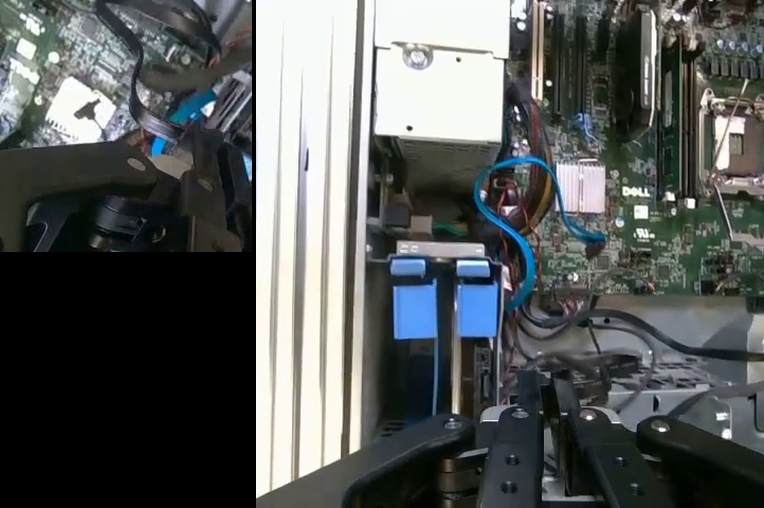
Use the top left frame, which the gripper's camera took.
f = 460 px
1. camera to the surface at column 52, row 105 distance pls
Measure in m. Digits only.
0.385
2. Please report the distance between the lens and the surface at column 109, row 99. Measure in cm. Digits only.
37.0
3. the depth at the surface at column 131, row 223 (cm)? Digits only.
10.9
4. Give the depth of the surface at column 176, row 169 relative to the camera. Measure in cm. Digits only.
12.7
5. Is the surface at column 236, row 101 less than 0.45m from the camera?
yes
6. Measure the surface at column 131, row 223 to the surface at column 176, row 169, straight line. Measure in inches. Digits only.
1.0
